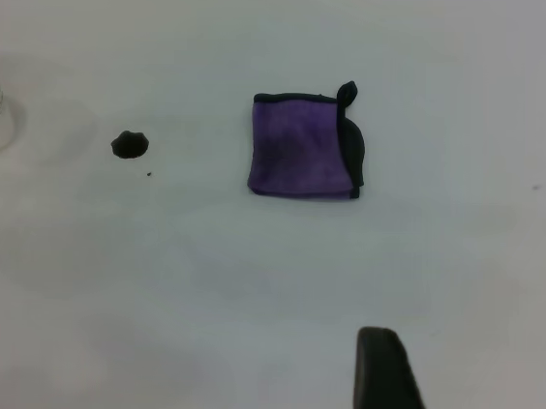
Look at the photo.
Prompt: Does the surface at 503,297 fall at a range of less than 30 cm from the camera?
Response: No.

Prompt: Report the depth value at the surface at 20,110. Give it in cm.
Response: 63.8

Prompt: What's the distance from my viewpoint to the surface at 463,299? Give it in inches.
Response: 19.8

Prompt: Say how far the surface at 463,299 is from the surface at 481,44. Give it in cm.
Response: 29.7

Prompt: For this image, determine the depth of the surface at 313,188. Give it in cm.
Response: 56.3

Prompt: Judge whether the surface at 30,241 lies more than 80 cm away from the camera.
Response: No.

